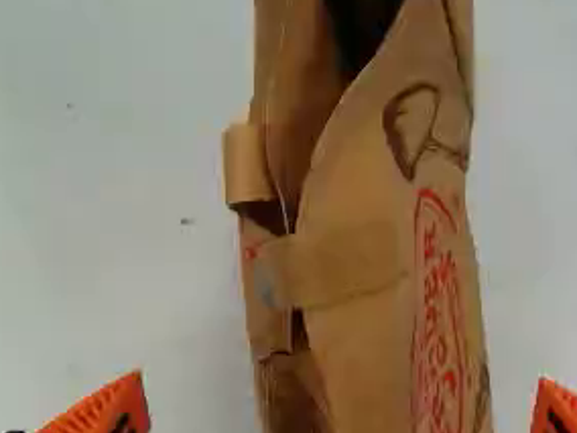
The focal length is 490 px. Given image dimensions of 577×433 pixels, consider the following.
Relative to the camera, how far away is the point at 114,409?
0.15 m

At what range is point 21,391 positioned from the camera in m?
0.43

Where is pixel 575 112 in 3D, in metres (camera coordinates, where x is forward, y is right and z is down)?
(0.444, 0.269, -0.097)

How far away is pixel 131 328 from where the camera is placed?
43.1 centimetres

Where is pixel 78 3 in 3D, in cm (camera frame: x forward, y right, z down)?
(48.4, -18.2, -18.5)

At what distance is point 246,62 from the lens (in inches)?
18.34

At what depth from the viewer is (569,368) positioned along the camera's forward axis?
1.323 feet

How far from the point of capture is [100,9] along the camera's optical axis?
0.48 metres

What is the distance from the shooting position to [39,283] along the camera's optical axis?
44.2cm

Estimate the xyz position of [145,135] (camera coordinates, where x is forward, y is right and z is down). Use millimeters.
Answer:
(460, -123, -68)

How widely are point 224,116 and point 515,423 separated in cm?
38.0

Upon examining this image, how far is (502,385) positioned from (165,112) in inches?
15.27

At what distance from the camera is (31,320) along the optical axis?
437 millimetres

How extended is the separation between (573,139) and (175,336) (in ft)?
1.33

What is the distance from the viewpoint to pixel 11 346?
434 millimetres
